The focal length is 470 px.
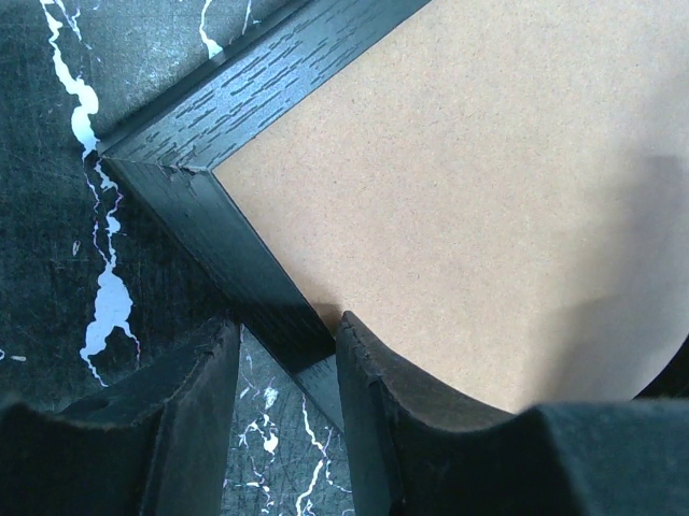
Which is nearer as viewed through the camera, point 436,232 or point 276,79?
point 276,79

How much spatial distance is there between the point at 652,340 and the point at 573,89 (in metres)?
0.154

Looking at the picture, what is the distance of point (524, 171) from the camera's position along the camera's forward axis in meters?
0.171

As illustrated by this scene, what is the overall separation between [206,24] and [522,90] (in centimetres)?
10.1

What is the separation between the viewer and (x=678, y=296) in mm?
253

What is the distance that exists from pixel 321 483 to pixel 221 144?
0.511ft

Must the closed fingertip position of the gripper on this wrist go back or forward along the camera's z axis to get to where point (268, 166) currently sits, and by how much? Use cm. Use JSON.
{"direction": "back", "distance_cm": 2.8}

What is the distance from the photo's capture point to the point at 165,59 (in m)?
0.120

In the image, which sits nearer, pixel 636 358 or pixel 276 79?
pixel 276 79

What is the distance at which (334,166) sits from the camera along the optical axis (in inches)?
5.14

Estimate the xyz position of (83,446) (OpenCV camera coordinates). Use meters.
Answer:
(-0.025, 0.018, 0.042)

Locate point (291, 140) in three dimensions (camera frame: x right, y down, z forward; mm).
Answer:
(-14, -31, 121)

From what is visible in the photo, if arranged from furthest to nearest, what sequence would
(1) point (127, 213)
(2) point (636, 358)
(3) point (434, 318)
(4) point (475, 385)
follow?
(2) point (636, 358), (4) point (475, 385), (3) point (434, 318), (1) point (127, 213)

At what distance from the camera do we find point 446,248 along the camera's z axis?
16.5 cm

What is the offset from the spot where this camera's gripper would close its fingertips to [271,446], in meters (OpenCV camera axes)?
(-0.010, 0.055, 0.032)

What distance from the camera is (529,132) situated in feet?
0.543

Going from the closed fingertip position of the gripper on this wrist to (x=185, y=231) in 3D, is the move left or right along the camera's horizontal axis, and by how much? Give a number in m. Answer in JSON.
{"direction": "left", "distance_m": 0.021}

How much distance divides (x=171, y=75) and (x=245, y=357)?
9.4 centimetres

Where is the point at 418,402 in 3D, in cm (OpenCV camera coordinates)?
(1.2, 2.4, 7.8)

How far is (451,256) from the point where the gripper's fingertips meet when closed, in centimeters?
6.2

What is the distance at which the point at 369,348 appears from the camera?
108 mm

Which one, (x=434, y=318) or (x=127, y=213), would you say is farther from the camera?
(x=434, y=318)

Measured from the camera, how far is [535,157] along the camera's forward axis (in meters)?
0.172

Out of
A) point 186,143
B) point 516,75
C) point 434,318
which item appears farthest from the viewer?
point 434,318

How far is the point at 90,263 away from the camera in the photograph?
0.126 meters

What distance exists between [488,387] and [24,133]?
190 millimetres
